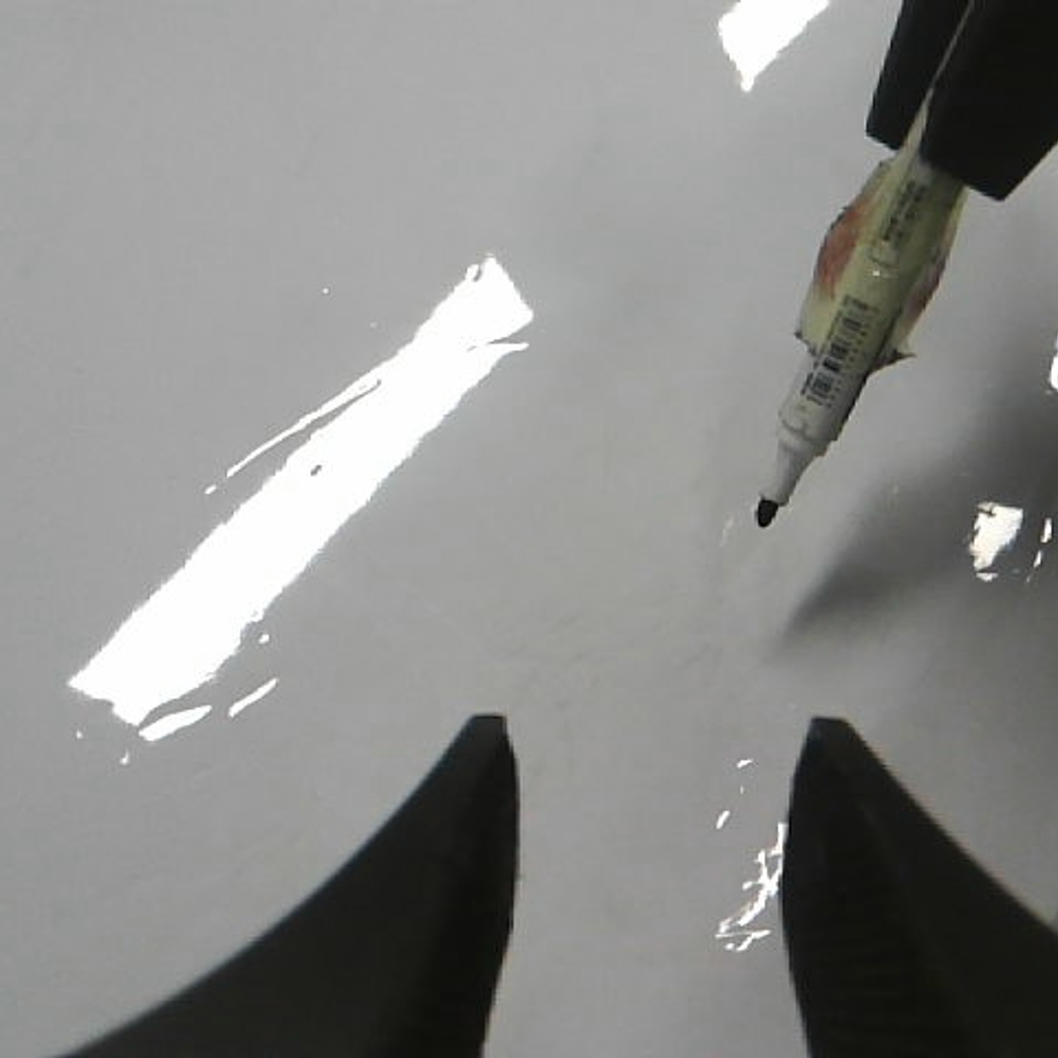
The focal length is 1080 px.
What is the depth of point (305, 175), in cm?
32.5
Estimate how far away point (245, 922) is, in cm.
23.5
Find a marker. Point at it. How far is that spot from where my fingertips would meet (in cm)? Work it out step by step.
Where the fingertips would meet: at (650, 794), depth ≈ 11.6 cm
Marker: at (884, 247), depth ≈ 21.9 cm
Ahead = object depth − fingertip depth = 21.9 − 11.6 = 10.3 cm
Right of the fingertips ≈ 4.7 cm
Down from the fingertips ≈ -8.1 cm
Distance = √(ahead² + right² + down²) = √(10.3² + 4.7² + (-8.1)²) = 13.9 cm
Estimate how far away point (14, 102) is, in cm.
32.6
